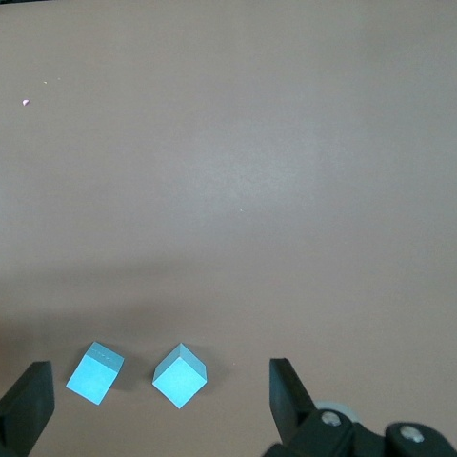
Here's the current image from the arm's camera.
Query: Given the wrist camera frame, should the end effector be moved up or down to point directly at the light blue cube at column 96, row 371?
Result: down
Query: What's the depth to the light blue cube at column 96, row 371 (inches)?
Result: 22.1 inches
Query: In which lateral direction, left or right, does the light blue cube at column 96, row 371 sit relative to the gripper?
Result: left
